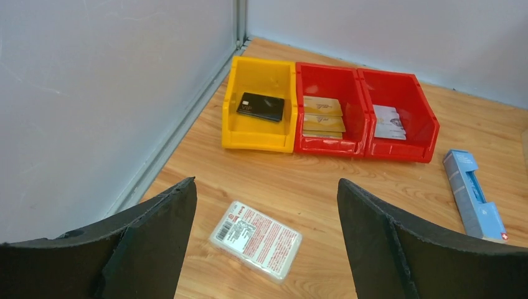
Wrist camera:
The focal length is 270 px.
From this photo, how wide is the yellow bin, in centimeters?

11.9 cm

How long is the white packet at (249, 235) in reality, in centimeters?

10.8 cm

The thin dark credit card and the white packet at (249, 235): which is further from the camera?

The thin dark credit card

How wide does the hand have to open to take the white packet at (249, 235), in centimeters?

6.8 cm

